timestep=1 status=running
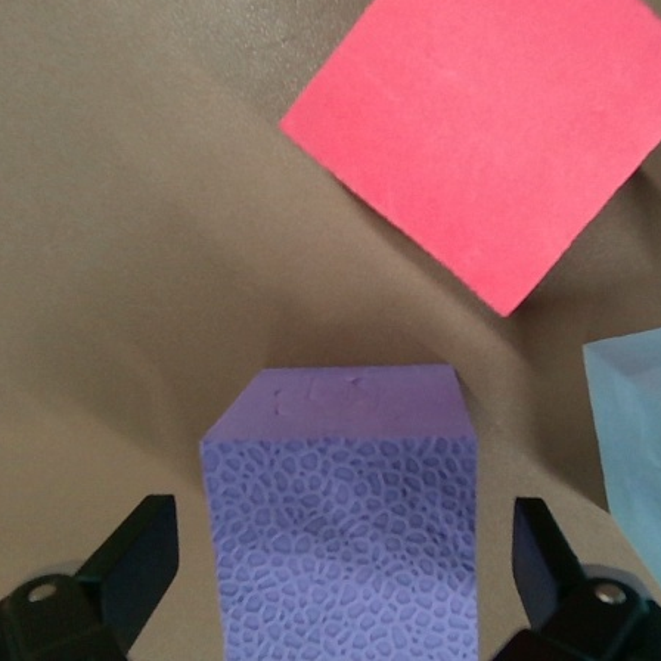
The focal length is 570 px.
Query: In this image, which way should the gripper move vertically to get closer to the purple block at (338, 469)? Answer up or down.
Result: up
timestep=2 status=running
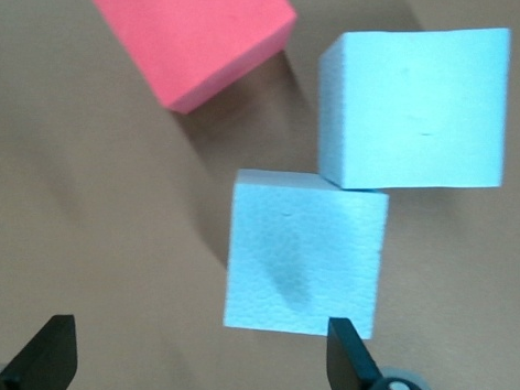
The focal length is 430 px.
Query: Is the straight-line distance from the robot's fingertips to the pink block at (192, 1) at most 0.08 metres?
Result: no
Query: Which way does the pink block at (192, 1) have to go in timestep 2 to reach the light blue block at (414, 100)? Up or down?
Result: down
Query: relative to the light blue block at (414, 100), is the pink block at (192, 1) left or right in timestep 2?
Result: left
